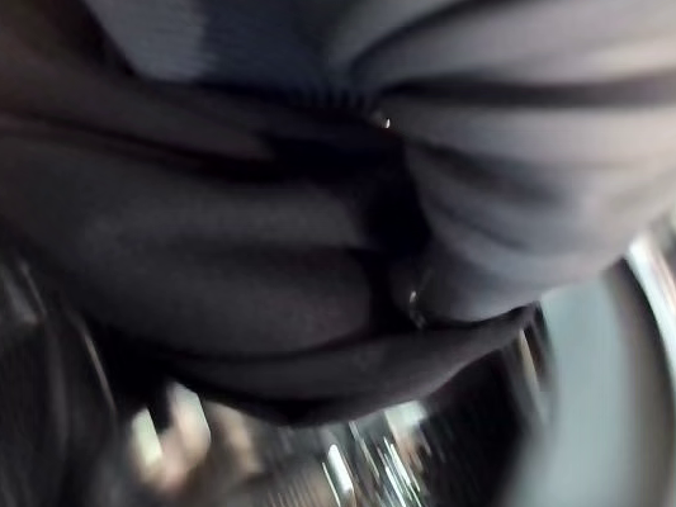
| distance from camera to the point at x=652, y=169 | 51 mm |
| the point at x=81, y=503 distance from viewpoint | 99 mm |
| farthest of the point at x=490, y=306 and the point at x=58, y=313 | the point at x=58, y=313 |
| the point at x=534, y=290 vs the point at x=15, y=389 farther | the point at x=15, y=389 |
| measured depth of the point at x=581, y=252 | 63 mm |
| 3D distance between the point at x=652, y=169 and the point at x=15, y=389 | 130 mm |
